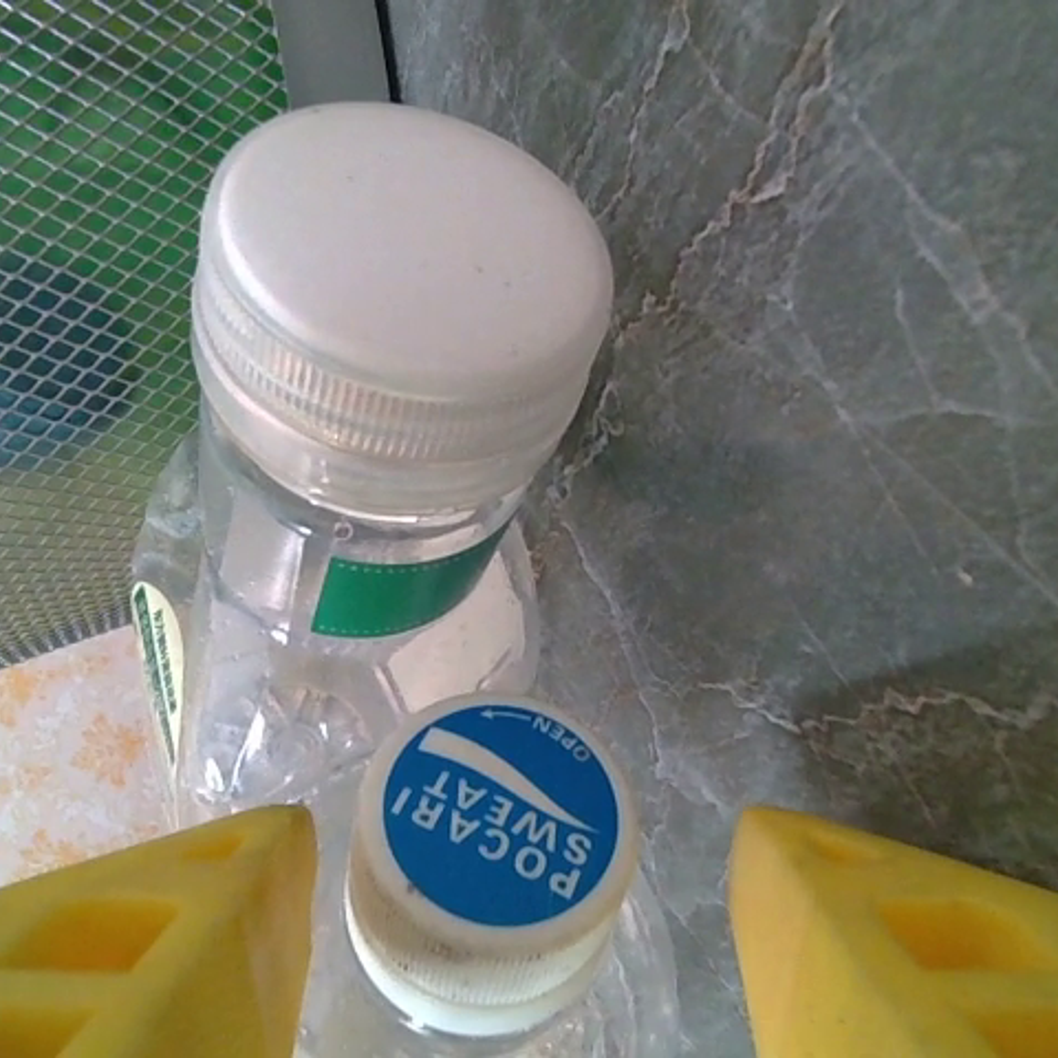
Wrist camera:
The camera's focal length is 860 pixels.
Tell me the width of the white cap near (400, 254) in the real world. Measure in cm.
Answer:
~3.8 centimeters
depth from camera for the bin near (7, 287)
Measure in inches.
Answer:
~4.7 inches
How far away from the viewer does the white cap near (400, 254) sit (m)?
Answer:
~0.075 meters
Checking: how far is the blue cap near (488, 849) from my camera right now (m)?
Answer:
~0.085 meters
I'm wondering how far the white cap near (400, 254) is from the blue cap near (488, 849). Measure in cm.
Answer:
~5.7 centimeters
